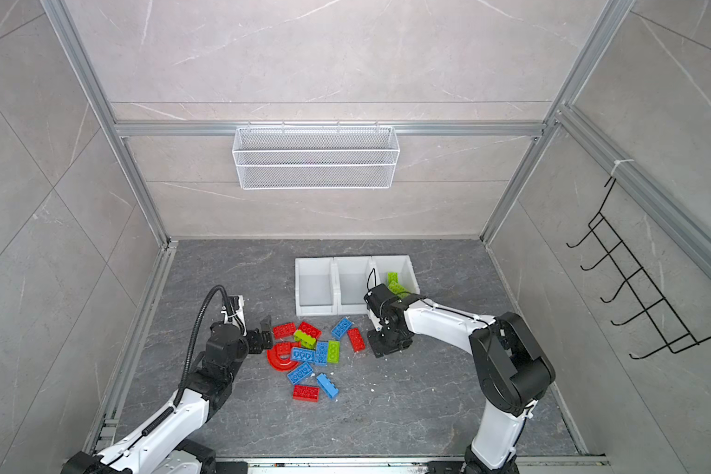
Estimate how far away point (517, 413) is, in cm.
51.0
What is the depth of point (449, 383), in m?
0.894
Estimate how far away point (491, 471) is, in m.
0.634
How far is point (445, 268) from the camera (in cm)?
115.3
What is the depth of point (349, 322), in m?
0.985
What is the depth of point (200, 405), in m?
0.576
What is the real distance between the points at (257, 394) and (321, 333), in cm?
24.3
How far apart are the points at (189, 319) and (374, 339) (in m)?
0.555
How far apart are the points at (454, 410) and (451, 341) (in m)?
0.360
